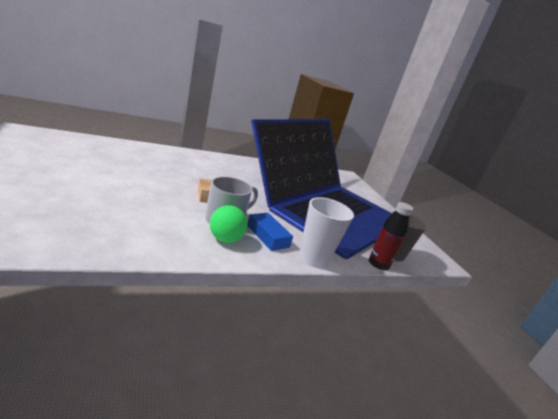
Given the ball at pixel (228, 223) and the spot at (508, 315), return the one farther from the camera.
the spot at (508, 315)
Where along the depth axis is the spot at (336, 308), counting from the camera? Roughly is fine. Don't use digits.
sixty-two inches
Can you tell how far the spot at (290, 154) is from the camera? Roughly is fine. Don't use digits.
thirty-five inches
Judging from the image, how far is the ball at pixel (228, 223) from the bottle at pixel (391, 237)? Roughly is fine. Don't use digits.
twelve inches
